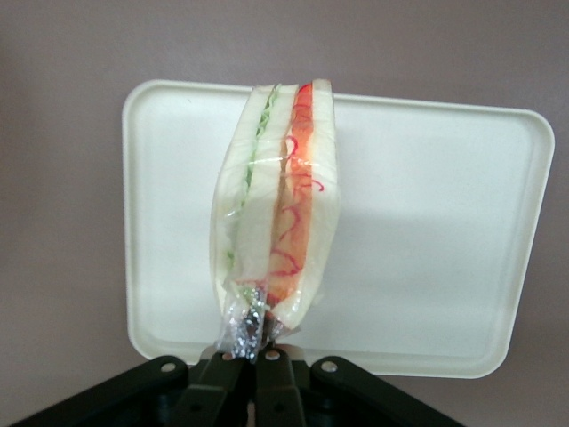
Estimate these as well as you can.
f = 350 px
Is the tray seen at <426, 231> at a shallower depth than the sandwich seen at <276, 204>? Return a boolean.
false
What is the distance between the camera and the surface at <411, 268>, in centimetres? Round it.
33 cm
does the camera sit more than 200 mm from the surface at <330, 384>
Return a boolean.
false
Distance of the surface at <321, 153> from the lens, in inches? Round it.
6 in
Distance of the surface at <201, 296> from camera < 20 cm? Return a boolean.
false
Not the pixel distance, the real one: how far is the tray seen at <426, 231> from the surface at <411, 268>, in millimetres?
38 mm
